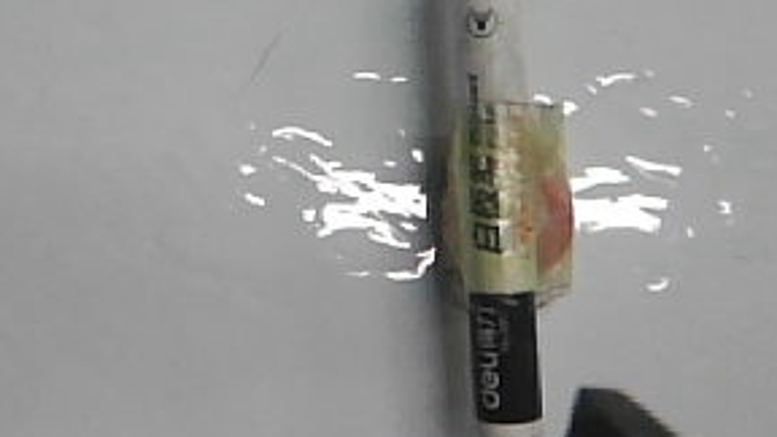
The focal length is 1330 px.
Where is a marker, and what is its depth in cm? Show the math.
Location: (497, 230)
Edges: (463, 238), (536, 235)
Span in pixels = √((536 - 463)² + (238 - 235)²) = 73 px
Actual span ≈ 1.5 cm
Distance from the camera = focal length · actual span / span in pixels = 1330 · 1.5 / 73 = 27.3 cm
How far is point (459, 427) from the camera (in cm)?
30.9
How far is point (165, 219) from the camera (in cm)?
30.7
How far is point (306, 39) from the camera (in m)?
0.31
